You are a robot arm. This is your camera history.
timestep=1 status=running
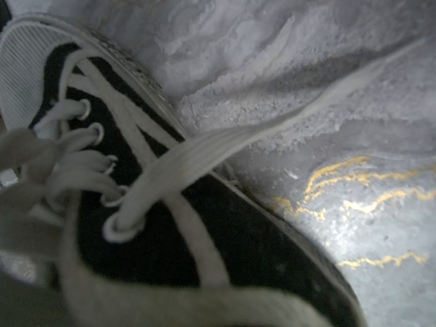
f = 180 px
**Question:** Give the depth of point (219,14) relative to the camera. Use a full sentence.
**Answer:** The estimated depth of point (219,14) from the camera is 3.6 inches.

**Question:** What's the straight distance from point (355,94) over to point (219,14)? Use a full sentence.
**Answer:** The vector from point (355,94) to point (219,14) has a length of 2.9 inches.

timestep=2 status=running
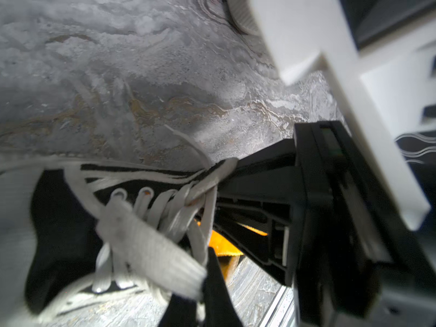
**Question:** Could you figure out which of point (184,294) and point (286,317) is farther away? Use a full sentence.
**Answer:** Of the pair point (184,294) and point (286,317), the one farther out is point (286,317).

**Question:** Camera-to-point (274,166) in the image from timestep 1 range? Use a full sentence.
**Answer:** Relative to the camera, point (274,166) in the image from timestep 1 sits at a depth of 4.0 inches.

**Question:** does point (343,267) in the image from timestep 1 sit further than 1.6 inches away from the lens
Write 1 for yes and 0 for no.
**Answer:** 1

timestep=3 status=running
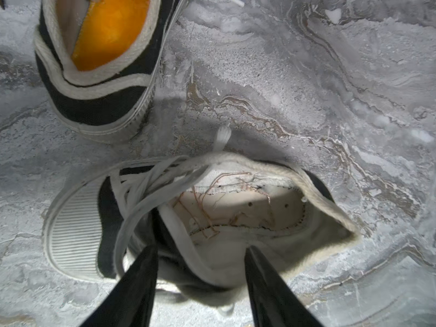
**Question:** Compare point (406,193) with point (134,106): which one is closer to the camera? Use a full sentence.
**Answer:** Between point (406,193) and point (134,106), the one more in the foreground is point (134,106).

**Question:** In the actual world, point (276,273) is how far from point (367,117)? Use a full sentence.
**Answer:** The Euclidean distance from point (276,273) to point (367,117) measures 9.4 inches.

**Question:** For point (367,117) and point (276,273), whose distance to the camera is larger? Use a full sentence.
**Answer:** Ranking point (367,117) and point (276,273) by depth, the farther comes out as point (367,117).

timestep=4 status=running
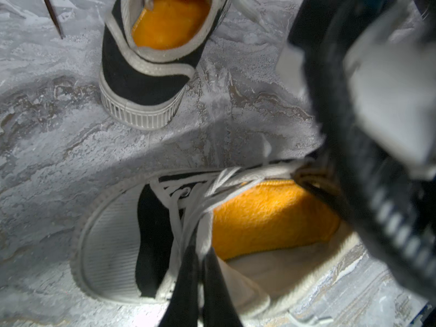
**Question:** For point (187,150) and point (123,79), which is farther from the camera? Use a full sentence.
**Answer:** Out of point (187,150) and point (123,79), the one further from the camera is point (187,150).

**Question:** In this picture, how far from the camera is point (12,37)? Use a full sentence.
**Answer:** Point (12,37) appears at a camera distance of 6.0 inches.

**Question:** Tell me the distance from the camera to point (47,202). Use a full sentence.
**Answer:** The distance between the lens and point (47,202) is 5.8 inches.

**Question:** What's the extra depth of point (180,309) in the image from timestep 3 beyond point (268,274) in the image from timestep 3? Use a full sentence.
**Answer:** The extra depth of point (180,309) in the image from timestep 3 over point (268,274) in the image from timestep 3 is 4.4 inches.

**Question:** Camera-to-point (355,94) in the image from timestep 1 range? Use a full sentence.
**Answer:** The depth of point (355,94) in the image from timestep 1 is 3.4 inches.

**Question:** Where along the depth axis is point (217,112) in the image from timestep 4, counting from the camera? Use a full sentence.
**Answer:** Measured from the camera, point (217,112) in the image from timestep 4 is 8.5 inches away.

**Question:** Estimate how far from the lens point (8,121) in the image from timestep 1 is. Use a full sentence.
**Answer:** The distance between the lens and point (8,121) in the image from timestep 1 is 4.6 inches.

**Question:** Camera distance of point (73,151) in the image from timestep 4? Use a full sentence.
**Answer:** The depth at point (73,151) in the image from timestep 4 is 6.3 inches.

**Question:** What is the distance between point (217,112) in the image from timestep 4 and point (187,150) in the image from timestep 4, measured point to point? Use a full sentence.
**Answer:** The straight-line distance between point (217,112) in the image from timestep 4 and point (187,150) in the image from timestep 4 is 2.3 inches.

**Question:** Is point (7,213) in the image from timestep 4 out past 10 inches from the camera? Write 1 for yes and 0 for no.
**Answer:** 0

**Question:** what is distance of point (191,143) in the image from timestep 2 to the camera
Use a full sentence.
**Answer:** Measured from the camera, point (191,143) in the image from timestep 2 is 8.3 inches away.

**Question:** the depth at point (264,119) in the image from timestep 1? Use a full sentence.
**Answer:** In camera coordinates, point (264,119) in the image from timestep 1 has a depth of 3.8 inches.

